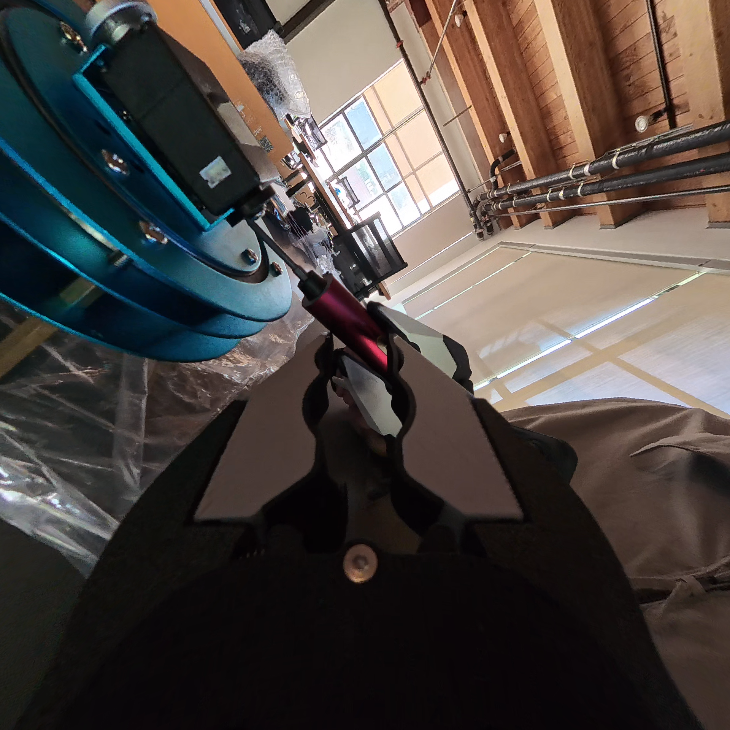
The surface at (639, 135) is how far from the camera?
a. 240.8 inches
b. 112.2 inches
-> b
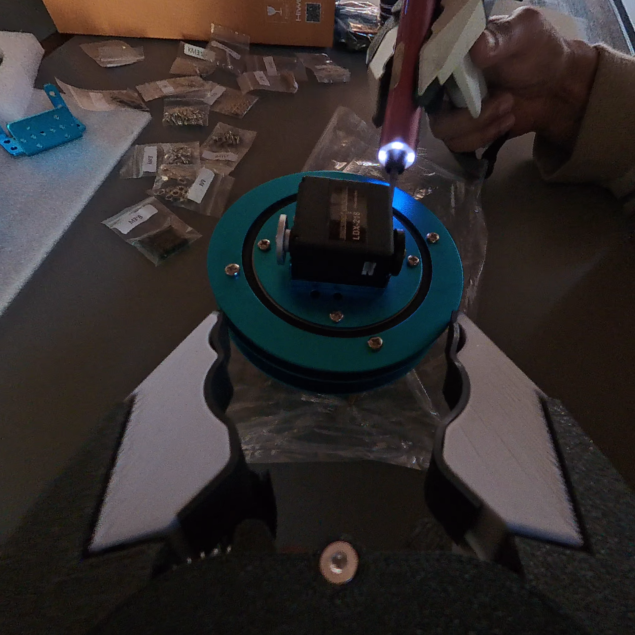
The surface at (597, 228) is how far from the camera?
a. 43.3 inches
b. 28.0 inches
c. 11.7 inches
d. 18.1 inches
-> c
